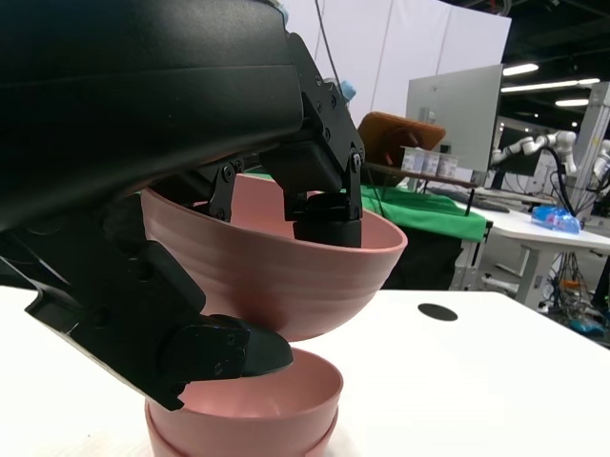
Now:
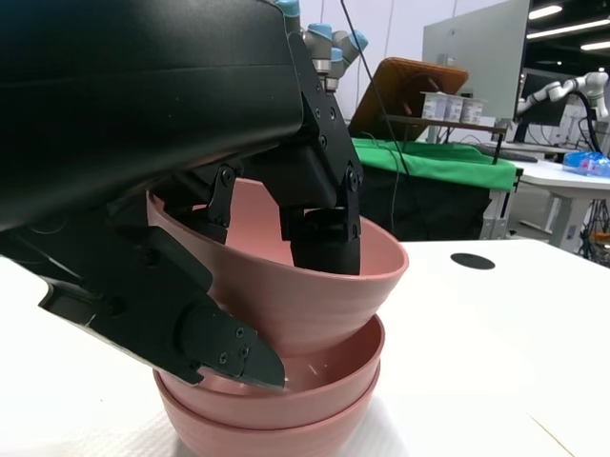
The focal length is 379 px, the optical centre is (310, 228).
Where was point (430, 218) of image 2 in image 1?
[405, 263]
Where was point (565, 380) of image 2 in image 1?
[504, 431]
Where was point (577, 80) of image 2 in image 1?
[548, 137]
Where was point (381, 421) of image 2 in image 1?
out of view
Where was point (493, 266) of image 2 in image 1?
[456, 317]
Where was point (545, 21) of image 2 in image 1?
[523, 77]
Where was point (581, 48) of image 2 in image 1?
[556, 103]
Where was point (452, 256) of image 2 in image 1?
[419, 306]
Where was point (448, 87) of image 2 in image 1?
[427, 142]
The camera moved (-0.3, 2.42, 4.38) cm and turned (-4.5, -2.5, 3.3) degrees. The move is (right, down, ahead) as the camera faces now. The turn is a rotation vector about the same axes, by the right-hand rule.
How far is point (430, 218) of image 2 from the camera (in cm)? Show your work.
Match in image 1: (405, 263)
Lens distortion: small
Without the rotation = (405, 263) rotated by (4.5, 2.5, -3.3) degrees = (423, 227)
Parallax in y = 227 - 218 = 9 px, too small to triangulate
Depth by eye ≈ 90.6 cm
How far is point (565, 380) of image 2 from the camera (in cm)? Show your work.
Match in image 1: (504, 431)
Lens distortion: small
Without the rotation = (504, 431) rotated by (4.5, 2.5, -3.3) degrees = (528, 387)
Parallax in x = 528 - 565 = -37 px
Pixels from centre = 528 - 310 = 218 px
Depth = (focal length * move right - pixels from centre * move ahead) / parallax = (379 * (-0.3) - 218 * 4.38) / (-37) = (-113.7 - 954.84) / (-37) = -1068.54 / (-37) = 28.9 cm
